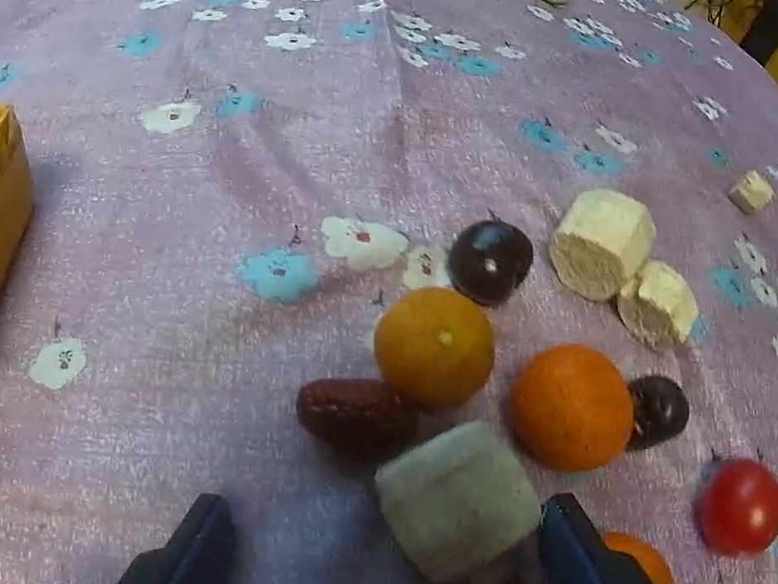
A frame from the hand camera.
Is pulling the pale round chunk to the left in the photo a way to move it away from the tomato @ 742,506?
yes
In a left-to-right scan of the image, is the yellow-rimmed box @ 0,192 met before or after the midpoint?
before
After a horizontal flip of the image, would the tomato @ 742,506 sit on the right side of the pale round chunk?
no
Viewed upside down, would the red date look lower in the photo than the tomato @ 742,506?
yes
